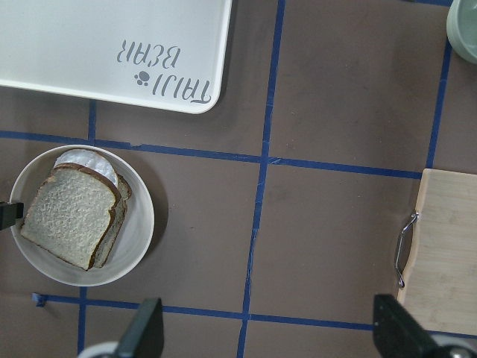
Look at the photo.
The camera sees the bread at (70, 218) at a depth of 459mm.
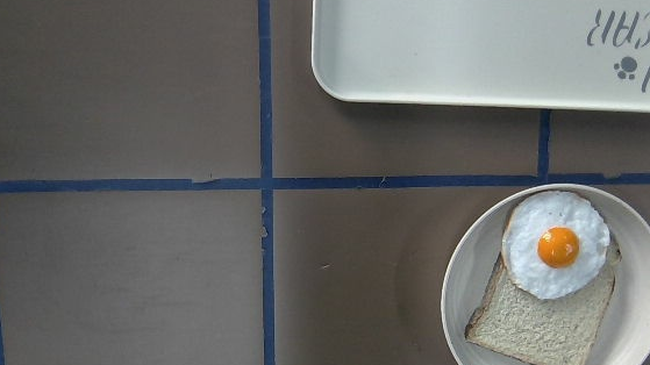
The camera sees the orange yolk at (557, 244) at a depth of 441mm.
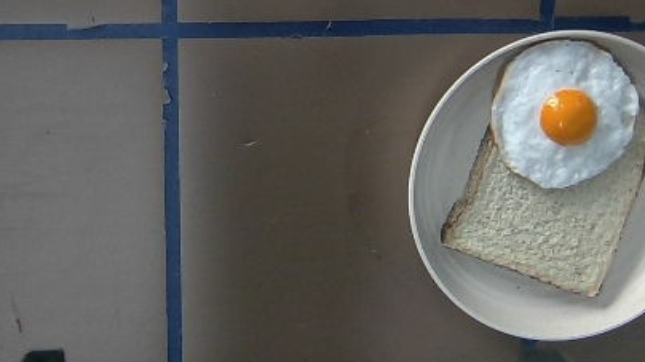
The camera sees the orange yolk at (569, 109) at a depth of 443mm.
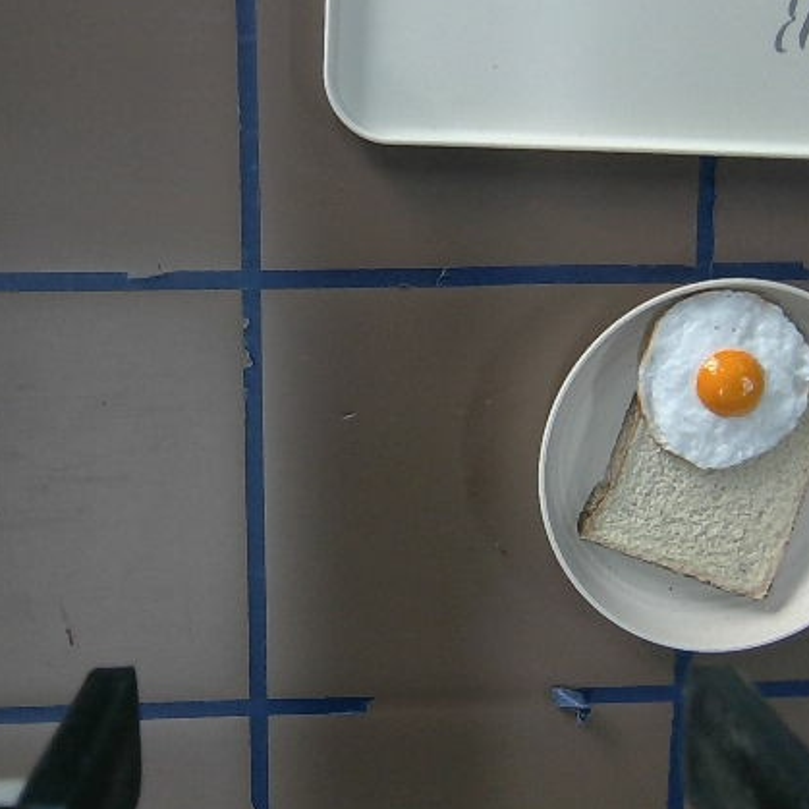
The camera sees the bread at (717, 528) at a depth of 475mm.
